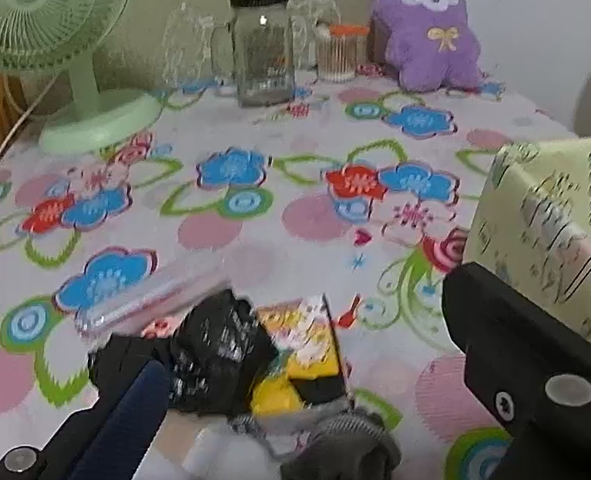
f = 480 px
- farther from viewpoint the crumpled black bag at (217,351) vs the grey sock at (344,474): the crumpled black bag
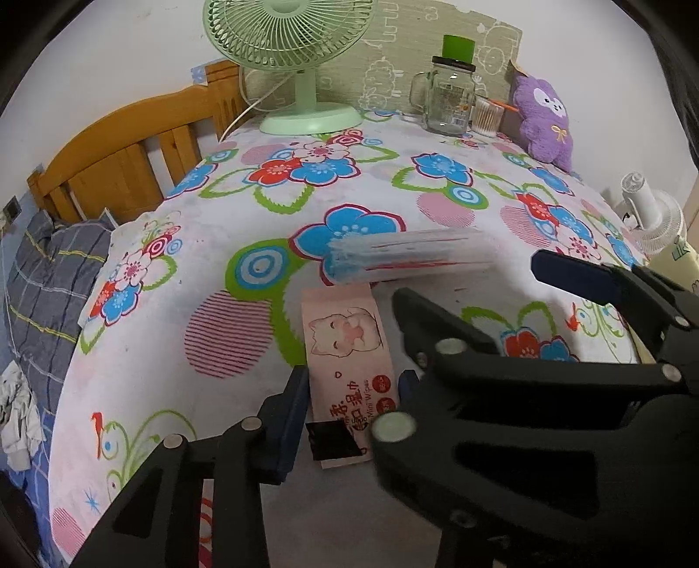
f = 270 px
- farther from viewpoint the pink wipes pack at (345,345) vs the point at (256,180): the point at (256,180)
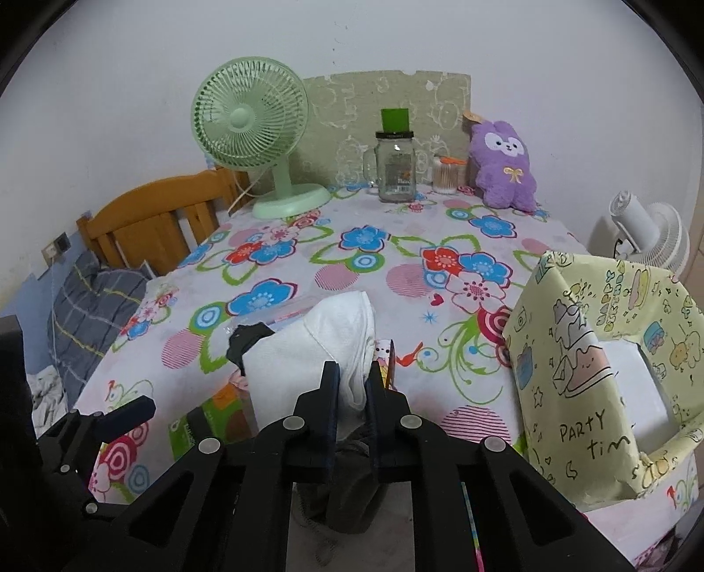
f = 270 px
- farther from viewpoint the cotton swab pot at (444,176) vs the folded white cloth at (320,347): the cotton swab pot
